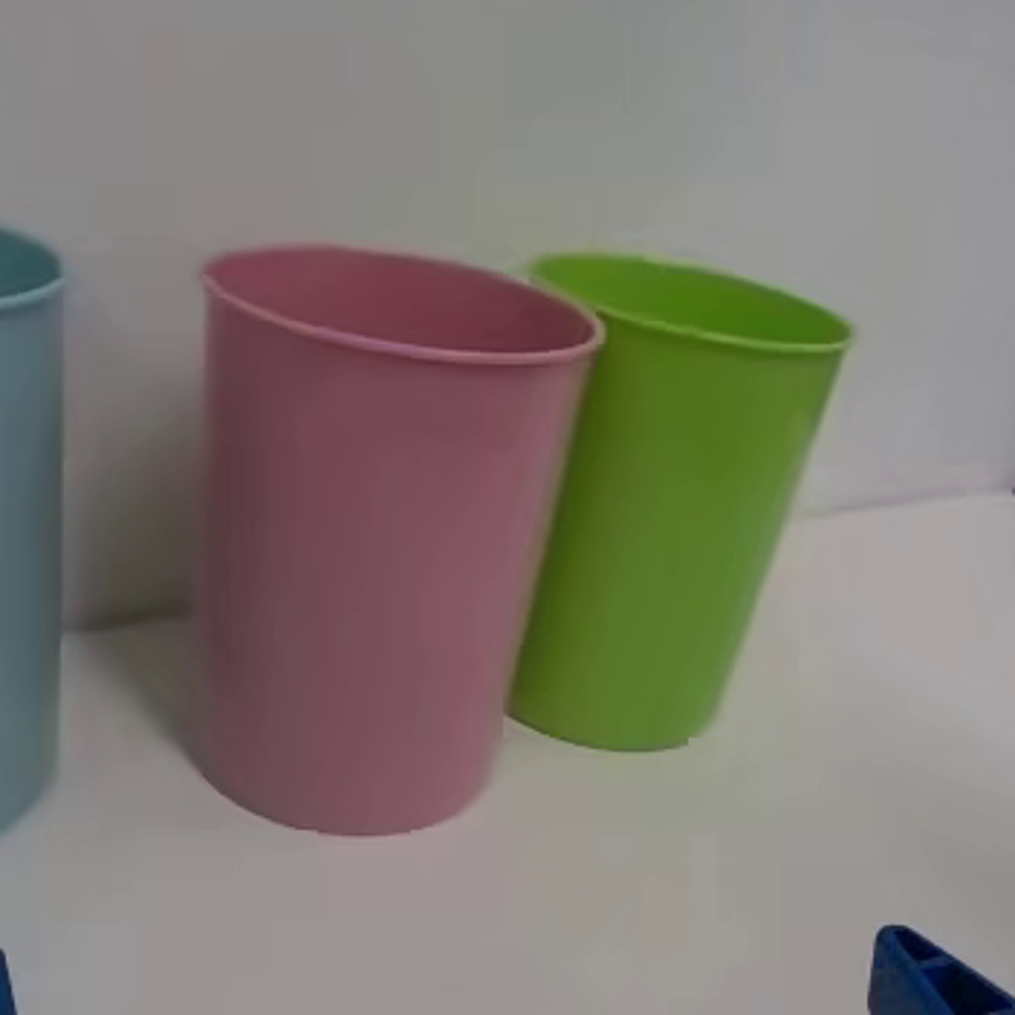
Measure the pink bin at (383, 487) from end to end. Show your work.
Physical span ~ 26.5 cm
Opposite edges: (392, 832), (402, 260)
Apparent span = sqrt((402 - 392)**2 + (832 - 260)**2) = 572 px
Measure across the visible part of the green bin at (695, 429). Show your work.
Physical span ~ 26.1 cm
Opposite edges: (667, 745), (692, 268)
Apparent span = sqrt((692 - 667)**2 + (745 - 268)**2) = 478 px
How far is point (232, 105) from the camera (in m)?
0.524
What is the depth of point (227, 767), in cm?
51.4
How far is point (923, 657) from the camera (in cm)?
75.0
